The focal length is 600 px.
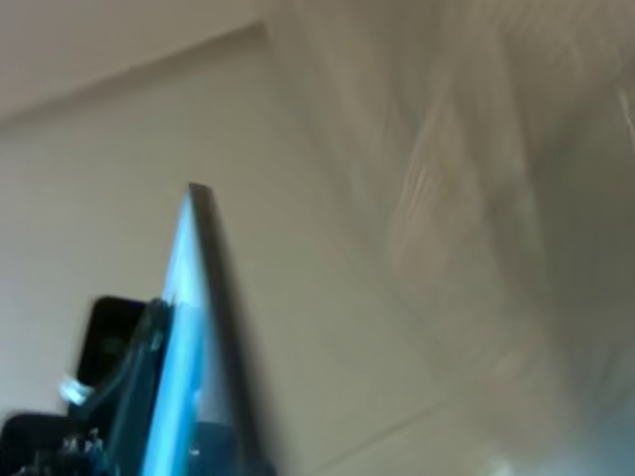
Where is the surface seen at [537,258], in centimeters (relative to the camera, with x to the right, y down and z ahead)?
(11.3, 1.0, 29.5)

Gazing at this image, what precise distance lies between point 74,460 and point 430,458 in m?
0.858

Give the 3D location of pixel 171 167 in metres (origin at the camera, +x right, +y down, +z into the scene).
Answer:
(-0.205, -0.101, 0.912)

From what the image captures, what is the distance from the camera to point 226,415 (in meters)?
0.175

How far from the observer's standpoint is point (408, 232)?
59.2cm

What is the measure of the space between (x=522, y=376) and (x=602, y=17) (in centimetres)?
32.5

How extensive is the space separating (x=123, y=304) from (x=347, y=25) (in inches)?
10.69

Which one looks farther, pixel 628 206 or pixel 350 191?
pixel 350 191

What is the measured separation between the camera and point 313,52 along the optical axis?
2.049ft

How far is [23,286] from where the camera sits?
2.952 feet

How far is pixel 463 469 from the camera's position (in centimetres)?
86.8

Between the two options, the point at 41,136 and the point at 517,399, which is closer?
the point at 517,399

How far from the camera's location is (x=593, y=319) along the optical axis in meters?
0.263

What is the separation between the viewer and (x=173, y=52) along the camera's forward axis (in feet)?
3.021

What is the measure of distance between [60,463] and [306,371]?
80.8cm

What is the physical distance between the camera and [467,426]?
865 millimetres

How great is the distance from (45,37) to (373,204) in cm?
43.7

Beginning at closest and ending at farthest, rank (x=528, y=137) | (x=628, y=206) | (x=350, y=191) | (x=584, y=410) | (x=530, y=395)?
(x=628, y=206) → (x=528, y=137) → (x=584, y=410) → (x=530, y=395) → (x=350, y=191)

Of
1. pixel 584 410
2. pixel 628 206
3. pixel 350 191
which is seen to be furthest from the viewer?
pixel 350 191

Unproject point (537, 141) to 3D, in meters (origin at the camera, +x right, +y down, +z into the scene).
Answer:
(0.091, -0.040, 0.238)

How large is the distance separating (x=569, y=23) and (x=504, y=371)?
0.355m

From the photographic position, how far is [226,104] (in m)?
0.920

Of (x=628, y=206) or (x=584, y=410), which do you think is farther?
(x=584, y=410)
